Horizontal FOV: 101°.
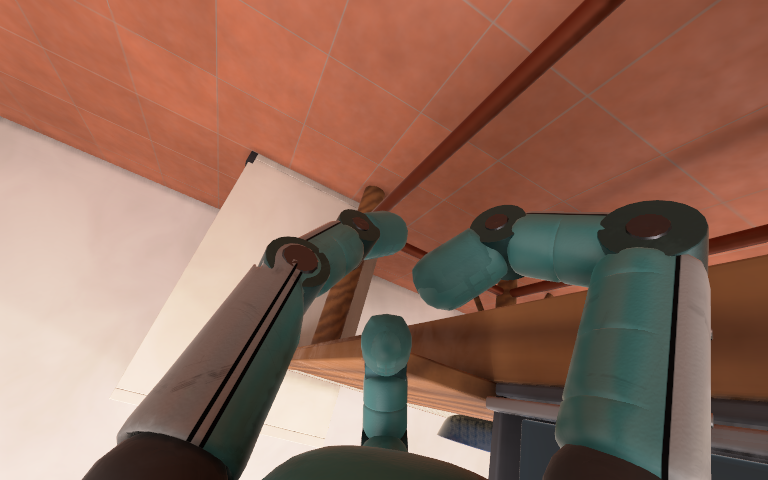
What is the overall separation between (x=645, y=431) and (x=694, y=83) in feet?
3.275

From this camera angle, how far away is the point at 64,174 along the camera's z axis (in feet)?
5.397

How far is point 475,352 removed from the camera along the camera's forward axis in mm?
250

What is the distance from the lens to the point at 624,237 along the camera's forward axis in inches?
2.72

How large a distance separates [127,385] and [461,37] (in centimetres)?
129.3

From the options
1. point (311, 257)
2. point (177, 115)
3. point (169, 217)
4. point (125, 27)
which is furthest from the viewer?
point (169, 217)

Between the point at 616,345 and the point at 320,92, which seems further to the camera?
the point at 320,92

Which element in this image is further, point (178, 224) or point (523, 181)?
point (178, 224)

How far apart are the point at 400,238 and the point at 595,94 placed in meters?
0.898

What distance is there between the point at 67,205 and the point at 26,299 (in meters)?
0.473

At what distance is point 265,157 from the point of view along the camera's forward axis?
1.343 m

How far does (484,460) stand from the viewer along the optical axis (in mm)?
2135

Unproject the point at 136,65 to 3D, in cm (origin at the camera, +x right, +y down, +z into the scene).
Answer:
(-83.2, -58.6, 107.8)

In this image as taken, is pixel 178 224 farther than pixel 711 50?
Yes

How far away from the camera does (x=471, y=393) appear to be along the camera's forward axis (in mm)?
210

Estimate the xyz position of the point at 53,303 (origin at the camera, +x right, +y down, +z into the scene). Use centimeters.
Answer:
(-151.4, 29.1, 146.9)

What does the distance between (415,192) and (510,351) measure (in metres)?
1.113

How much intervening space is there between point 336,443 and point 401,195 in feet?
5.019

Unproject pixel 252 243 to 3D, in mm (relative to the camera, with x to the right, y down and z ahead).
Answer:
(-495, 13, 1207)

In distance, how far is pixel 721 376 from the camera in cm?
12.3

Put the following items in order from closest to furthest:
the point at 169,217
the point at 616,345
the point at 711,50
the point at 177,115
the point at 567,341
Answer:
1. the point at 616,345
2. the point at 567,341
3. the point at 711,50
4. the point at 177,115
5. the point at 169,217

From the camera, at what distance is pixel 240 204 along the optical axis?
1.235m

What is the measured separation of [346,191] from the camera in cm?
141.7
